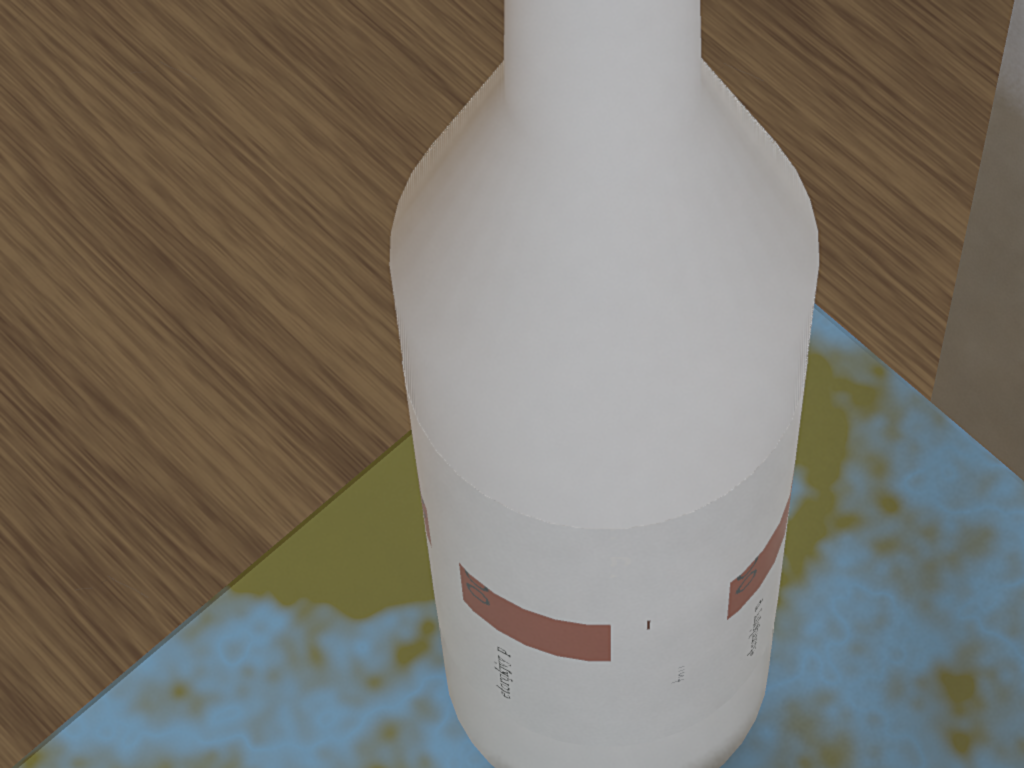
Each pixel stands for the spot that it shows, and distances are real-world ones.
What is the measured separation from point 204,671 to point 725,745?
0.407 ft

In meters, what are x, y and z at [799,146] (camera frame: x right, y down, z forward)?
(0.170, -0.140, 1.682)

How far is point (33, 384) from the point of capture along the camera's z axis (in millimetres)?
1623

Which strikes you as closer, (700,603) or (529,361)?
(529,361)

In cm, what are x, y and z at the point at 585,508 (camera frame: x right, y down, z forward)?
(1.3, 2.2, 51.0)

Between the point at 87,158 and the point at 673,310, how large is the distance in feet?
4.133

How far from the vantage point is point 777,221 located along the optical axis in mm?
484

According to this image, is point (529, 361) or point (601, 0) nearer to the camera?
point (601, 0)

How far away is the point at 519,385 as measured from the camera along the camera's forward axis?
48.3 centimetres

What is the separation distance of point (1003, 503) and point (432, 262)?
24.2cm

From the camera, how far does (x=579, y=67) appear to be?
0.429m

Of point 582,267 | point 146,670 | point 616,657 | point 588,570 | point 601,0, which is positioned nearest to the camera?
point 601,0

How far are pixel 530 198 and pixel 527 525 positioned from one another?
85mm

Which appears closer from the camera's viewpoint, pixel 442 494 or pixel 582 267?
pixel 582 267

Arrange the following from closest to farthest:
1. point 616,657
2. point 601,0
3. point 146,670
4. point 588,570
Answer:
point 601,0 < point 588,570 < point 616,657 < point 146,670

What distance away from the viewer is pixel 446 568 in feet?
1.893

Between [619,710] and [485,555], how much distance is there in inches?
2.62

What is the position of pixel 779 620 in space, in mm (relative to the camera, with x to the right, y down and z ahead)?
(63, 56, 671)

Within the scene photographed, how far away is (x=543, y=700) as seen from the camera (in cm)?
59.8

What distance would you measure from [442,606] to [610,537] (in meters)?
0.092

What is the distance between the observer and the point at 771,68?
170.9 centimetres

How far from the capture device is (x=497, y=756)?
25.48 inches

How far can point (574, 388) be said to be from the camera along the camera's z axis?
48.0 cm
